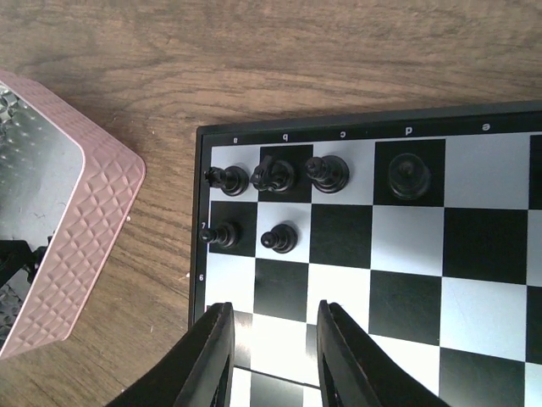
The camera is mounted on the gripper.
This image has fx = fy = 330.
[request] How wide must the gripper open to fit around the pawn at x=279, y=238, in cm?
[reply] That'd be about 1.4 cm.
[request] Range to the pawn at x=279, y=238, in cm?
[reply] Its depth is about 17.1 cm.
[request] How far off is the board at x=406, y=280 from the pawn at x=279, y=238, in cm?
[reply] I get 6.4 cm.
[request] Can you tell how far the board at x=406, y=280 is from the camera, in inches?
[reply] The depth is 6.1 in.
